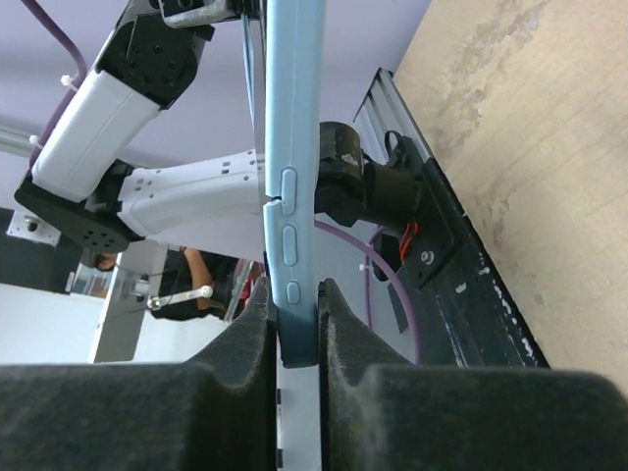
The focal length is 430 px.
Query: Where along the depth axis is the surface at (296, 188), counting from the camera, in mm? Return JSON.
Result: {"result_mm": 104}
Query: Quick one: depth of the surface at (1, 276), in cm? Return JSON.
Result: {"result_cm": 104.6}
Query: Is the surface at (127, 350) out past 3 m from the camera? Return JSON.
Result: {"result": false}
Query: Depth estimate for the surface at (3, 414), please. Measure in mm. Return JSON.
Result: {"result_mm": 31}
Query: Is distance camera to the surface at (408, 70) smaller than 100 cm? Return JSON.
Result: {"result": true}
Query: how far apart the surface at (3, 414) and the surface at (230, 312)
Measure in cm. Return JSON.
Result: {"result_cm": 175.5}
